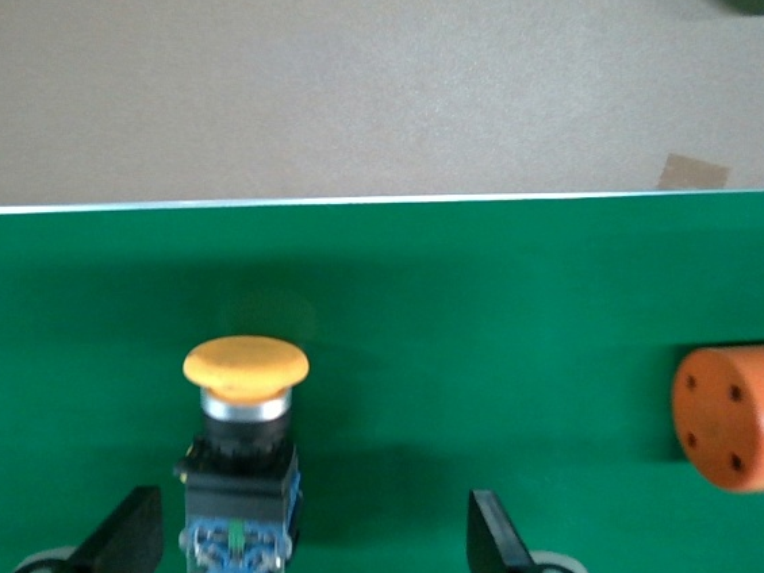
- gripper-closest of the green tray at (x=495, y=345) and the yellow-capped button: The yellow-capped button.
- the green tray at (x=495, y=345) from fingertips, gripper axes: Right: 0.059 m, then up: 0.047 m, then forward: 0.020 m.
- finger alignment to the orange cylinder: Right: 0.126 m, then up: 0.036 m.
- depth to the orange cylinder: 0.161 m.
